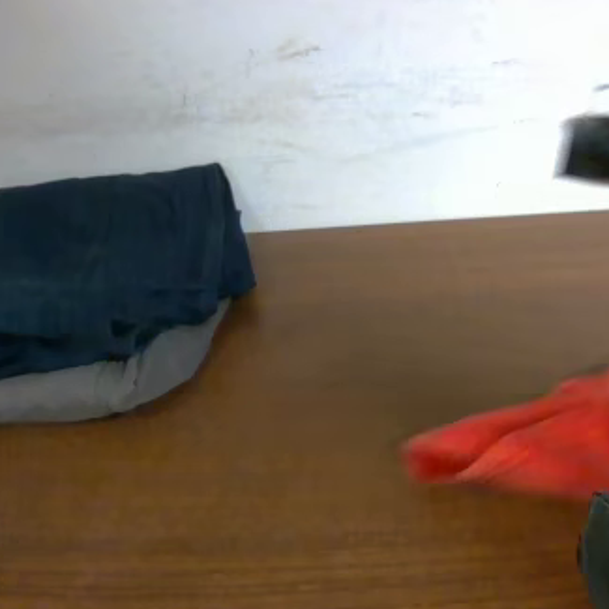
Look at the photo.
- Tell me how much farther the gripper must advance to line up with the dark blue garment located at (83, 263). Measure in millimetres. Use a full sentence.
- Measured along the approach axis, the fingertips are short of the dark blue garment located at (83, 263) by 368 mm.
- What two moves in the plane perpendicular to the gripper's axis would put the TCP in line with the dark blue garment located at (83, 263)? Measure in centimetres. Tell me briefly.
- You'd move 16.1 cm left and 10.1 cm down.
